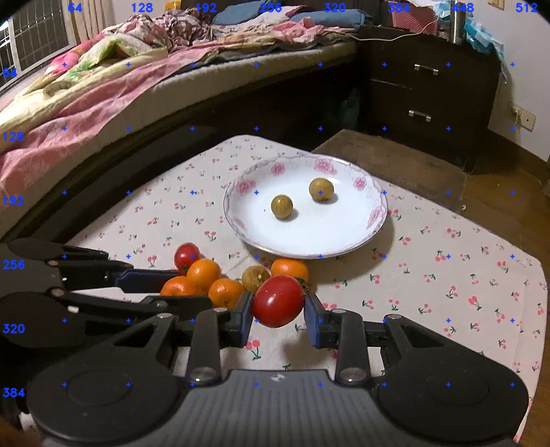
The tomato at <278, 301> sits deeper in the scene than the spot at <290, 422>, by 3.7 in.
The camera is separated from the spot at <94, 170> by 12.6 in.
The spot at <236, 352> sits 7.9 in from the camera.
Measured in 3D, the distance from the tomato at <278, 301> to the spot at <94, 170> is 14.7 in.
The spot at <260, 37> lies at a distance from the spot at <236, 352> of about 26.3 in.
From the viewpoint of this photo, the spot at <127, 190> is 14.7 in away.
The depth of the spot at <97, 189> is 12.9 in.
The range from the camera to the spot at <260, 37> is 19.5 in.
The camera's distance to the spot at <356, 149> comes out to 17.2 in.
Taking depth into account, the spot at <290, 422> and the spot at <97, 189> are 16.6 in apart.
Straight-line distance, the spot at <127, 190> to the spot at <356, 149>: 16.3 in.
